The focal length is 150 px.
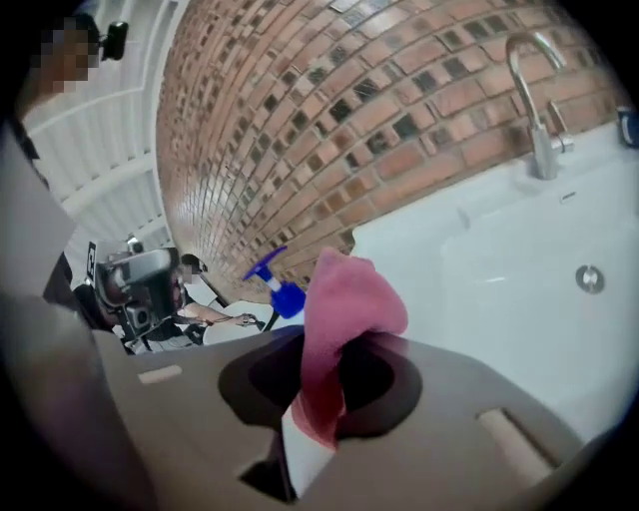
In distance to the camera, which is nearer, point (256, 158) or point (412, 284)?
point (412, 284)

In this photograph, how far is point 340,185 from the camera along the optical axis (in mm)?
403

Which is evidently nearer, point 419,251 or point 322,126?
point 419,251

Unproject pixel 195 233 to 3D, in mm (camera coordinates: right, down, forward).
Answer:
(-1350, -211, 1323)

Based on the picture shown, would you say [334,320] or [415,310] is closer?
[334,320]

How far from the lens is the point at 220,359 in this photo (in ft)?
0.158

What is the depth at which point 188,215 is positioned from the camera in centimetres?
115.6

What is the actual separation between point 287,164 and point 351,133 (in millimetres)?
224

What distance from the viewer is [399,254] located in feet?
0.961

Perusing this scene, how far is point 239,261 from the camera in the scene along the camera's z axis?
3.616ft

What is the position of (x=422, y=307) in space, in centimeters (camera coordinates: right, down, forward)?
(14.5, 7.9, 18.7)

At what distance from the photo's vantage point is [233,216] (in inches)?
29.83

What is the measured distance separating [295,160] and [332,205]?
183 mm

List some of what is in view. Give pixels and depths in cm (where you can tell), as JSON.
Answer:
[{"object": "cloth", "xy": [343, 309], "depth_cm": 7.7}, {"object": "blue pump", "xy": [276, 285]}]

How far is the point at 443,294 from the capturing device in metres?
0.176

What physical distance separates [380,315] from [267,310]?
1376 millimetres

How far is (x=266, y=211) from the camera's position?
60.9 centimetres

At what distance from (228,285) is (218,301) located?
1627 mm
